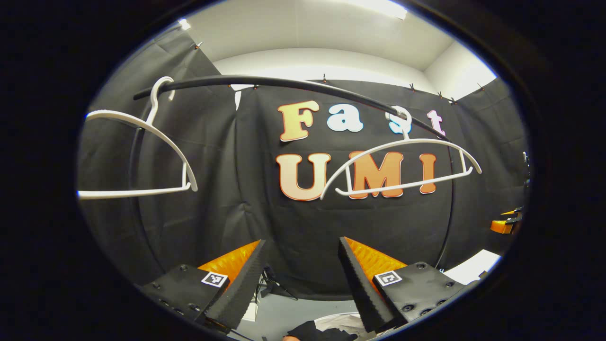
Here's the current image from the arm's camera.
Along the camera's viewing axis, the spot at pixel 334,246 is 34 in out.
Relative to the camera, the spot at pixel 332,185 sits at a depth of 36 in.
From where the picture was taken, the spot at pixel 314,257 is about 35 in away.
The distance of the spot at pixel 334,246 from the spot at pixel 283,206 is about 18 in.
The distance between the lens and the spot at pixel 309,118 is 41 in.
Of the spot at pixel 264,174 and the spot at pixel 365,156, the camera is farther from the spot at pixel 264,174.
